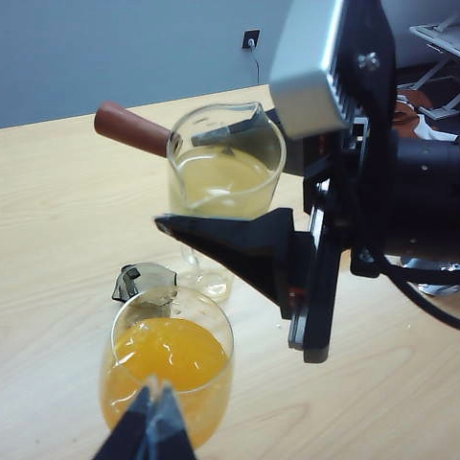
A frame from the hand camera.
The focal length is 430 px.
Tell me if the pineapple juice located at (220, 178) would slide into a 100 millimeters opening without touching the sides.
Yes

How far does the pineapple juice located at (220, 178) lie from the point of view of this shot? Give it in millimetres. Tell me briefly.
In this image, the depth of the pineapple juice located at (220, 178) is roughly 216 millimeters.

